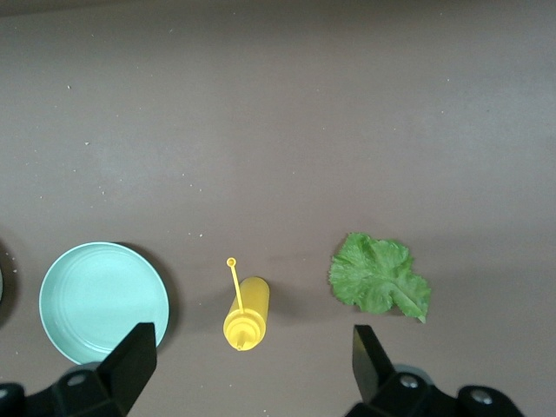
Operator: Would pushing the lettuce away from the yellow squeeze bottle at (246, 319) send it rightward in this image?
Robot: Yes.
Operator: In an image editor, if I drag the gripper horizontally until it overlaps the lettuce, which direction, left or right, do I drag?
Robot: Right.
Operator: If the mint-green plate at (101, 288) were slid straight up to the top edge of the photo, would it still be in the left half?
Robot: Yes.
